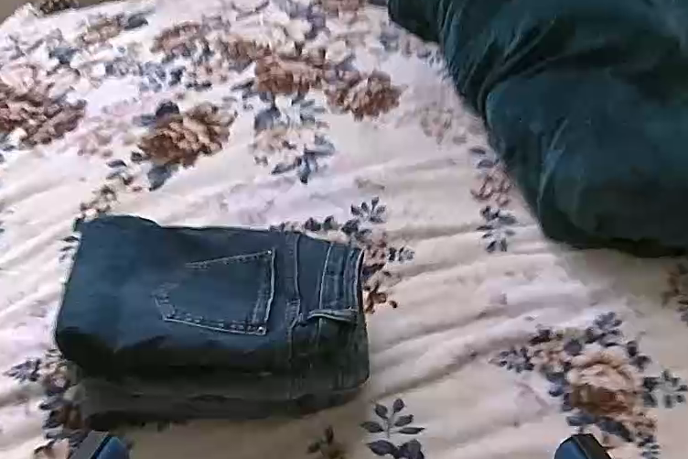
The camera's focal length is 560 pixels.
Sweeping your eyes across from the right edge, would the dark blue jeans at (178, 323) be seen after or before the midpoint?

after

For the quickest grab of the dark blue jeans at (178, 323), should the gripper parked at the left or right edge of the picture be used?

left

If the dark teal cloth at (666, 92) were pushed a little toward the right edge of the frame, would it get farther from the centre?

yes

